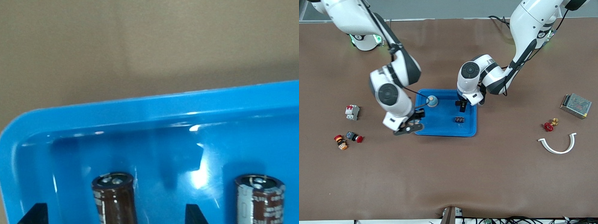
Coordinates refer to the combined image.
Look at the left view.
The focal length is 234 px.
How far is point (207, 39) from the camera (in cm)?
15.7
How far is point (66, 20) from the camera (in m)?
0.160
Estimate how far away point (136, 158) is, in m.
0.172
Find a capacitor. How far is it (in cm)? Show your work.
Position in the image: (117, 219)
Edge pixels: (100, 223), (137, 219)
Size in the image = sqrt((137 - 100)**2 + (223 - 219)**2) = 37 px
Real size ~ 2.5 cm
Distance = focal length * real size / size in the image = 234 * 2.5 / 37 = 15.8 cm
